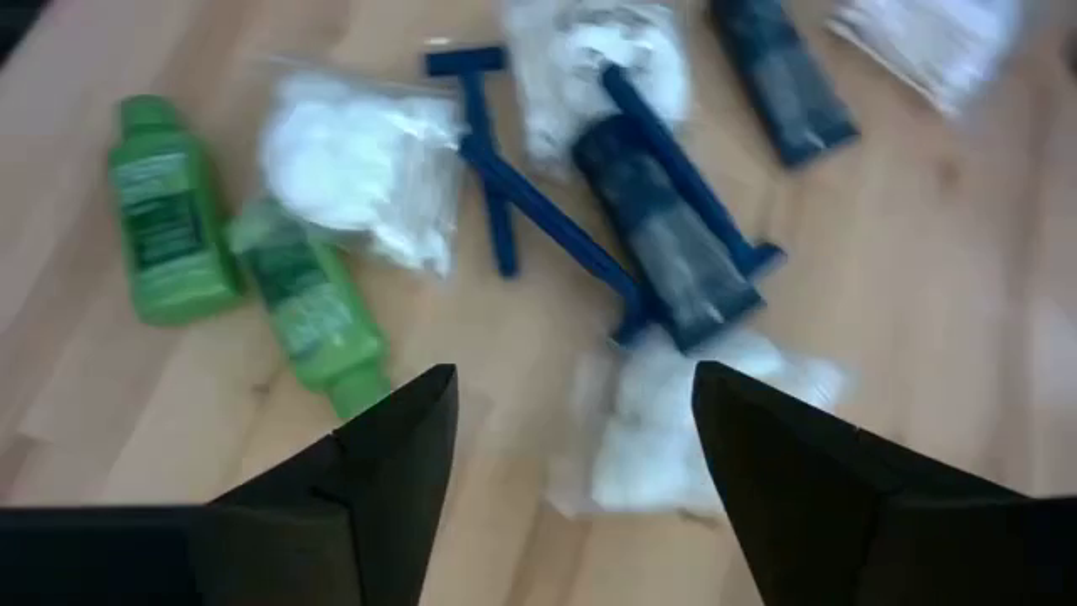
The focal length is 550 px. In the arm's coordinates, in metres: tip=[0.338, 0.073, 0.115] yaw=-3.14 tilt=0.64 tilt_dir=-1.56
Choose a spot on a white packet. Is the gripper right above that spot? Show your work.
White packet: at (675, 419)
Spot straight below the gripper: (560, 427)
Gap right in the picture: about 0.042 m
Gap up in the picture: about 0.002 m
Picture right, in the arm's axes = (cos(yaw), sin(yaw)) = (cos(-3.14), sin(-3.14)) = (-1.000, -0.002)
Picture up, in the arm's axes = (-sin(yaw), cos(yaw)) = (0.002, -1.000)
Move = gap right * picture right + gap up * picture up = 0.042 * (-1.000, -0.002) + 0.002 * (0.002, -1.000) = (-0.042, -0.002) m
New position = tip + move = (0.338, 0.073) + (-0.042, -0.002) = (0.296, 0.071) m
Distance to move = sqrt((-0.042)^2 + (-0.002)^2) = 0.042 m
Lined up (within 0.02 m)? 0.042 >= 0.02, so no
